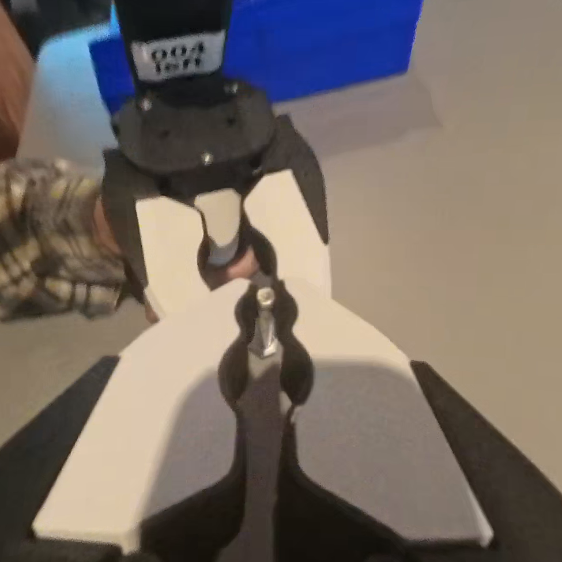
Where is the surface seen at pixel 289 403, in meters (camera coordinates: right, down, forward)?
(0.004, 0.081, 0.295)

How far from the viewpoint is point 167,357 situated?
0.093 metres

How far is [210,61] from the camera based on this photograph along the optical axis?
0.711 ft

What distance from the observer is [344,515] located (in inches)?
2.51

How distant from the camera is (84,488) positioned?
65 mm

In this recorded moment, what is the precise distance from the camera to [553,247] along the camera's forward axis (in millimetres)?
333

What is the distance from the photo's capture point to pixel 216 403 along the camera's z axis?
8.2 centimetres

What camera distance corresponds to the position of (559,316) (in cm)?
30.4

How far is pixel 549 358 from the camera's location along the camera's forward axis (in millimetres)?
289

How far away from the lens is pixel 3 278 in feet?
1.086
